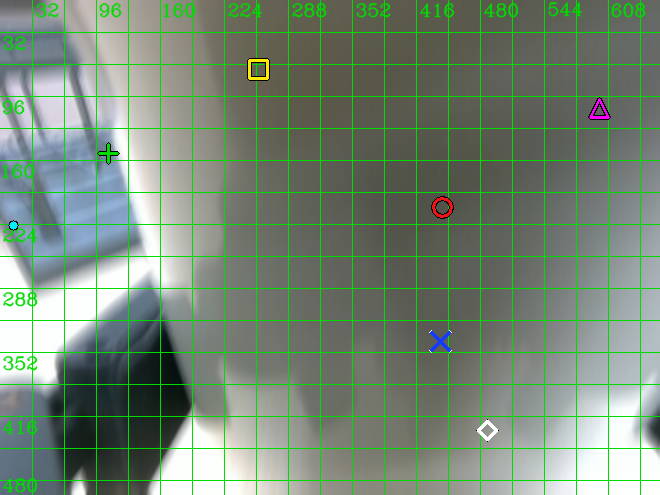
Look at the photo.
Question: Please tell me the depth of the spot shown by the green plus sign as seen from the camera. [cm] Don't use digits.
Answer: Twenty-nine centimetres

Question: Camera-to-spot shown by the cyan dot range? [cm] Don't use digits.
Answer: Twenty-four centimetres

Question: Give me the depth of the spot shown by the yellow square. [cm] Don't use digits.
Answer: Four centimetres

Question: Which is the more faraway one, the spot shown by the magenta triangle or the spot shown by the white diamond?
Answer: The spot shown by the white diamond

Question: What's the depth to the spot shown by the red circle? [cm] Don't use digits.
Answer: Five centimetres

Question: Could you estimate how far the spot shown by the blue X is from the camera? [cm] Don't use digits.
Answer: Five centimetres

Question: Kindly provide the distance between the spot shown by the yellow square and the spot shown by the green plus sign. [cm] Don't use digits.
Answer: Twenty-eight centimetres

